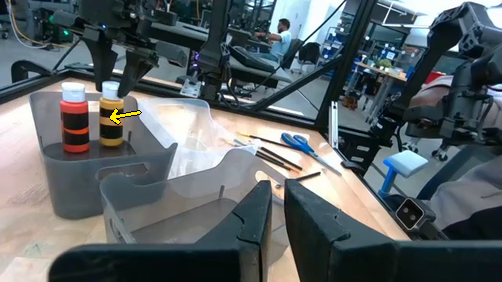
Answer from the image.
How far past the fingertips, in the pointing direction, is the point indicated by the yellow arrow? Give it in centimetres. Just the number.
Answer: 29.6
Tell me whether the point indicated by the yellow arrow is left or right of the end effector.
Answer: left
